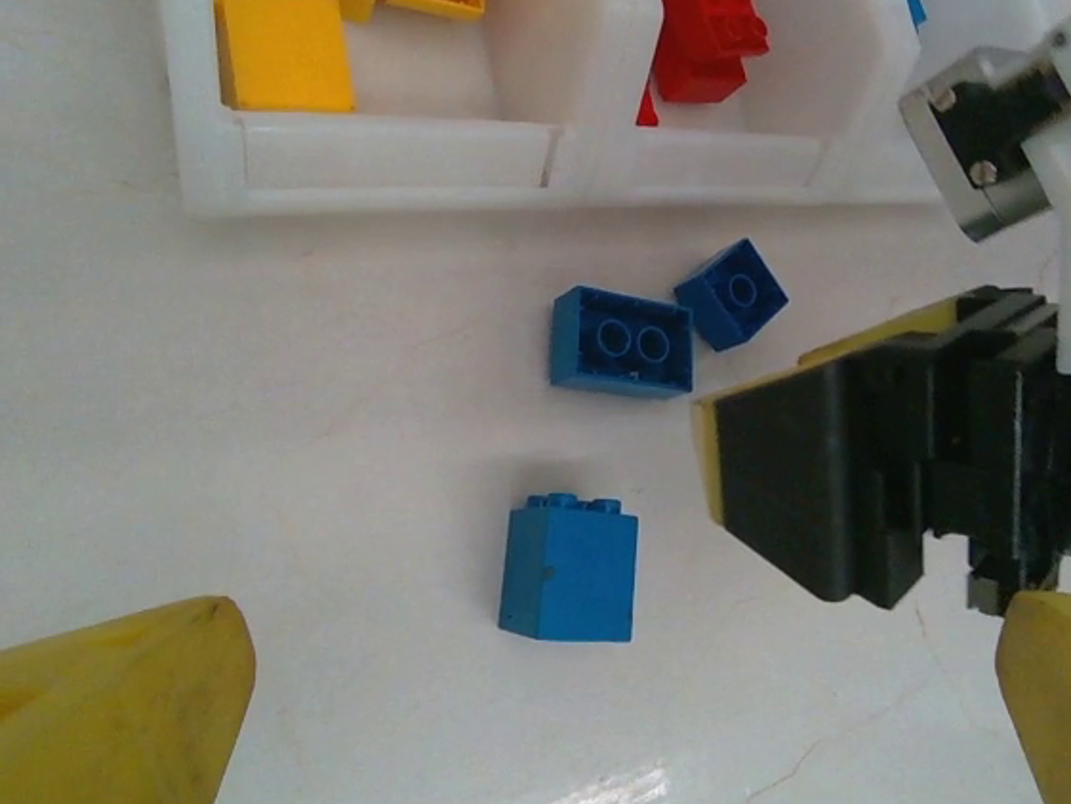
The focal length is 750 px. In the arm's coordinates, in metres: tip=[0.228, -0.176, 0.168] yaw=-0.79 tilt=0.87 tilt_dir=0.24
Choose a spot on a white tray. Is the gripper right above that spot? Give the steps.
White tray: at (401, 166)
Going straight down, the gripper lands at: (354, 596)
Gap right in the image ≈ -0.005 m (as if seen from straight overhead; perspective puts the point's pixel right of the landing spot)
Gap up in the image ≈ 0.120 m
Image right, in the arm's axes = (cos(yaw), sin(yaw)) = (cos(-0.79), sin(-0.79)) = (0.704, -0.710)
Image up, in the arm's axes = (-sin(yaw), cos(yaw)) = (0.710, 0.704)
Move = gap right * image right + gap up * image up = -0.005 * (0.704, -0.710) + 0.120 * (0.710, 0.704) = (0.082, 0.088) m
Goal = tip + move = (0.228, -0.176) + (0.082, 0.088) = (0.310, -0.088) m
Distance to move = sqrt(0.082^2 + 0.088^2) = 0.120 m
Lined up (within 0.02 m)? 0.120 >= 0.02, so no
